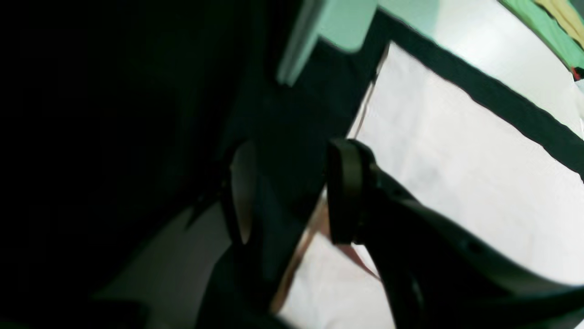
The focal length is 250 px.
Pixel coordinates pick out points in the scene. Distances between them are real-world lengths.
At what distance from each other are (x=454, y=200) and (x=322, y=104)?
0.18 metres

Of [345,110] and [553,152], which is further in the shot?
[553,152]

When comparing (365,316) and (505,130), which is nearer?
(365,316)

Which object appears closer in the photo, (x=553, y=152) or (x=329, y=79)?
(x=329, y=79)

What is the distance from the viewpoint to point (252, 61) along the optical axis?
0.710 feet

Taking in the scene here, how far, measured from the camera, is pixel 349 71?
263 mm

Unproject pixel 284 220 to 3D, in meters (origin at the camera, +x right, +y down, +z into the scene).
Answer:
(-0.011, 0.045, 0.206)

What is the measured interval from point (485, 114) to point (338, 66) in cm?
21.5

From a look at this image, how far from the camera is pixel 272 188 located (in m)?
0.21

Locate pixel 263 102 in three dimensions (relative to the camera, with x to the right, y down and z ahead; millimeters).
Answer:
(-29, -57, 219)

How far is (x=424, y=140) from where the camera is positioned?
0.28 meters

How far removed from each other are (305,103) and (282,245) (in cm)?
13.1

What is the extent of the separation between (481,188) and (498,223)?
44 mm

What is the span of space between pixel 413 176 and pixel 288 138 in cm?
14.0

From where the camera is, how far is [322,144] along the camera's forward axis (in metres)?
0.23

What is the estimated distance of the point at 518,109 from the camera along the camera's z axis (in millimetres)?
350

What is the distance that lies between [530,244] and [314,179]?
28.2 cm

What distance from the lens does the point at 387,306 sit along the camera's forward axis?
0.21 m

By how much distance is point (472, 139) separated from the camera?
0.988ft

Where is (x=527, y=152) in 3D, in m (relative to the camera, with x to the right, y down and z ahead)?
(0.309, -0.019, 0.328)

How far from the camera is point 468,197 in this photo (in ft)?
0.91
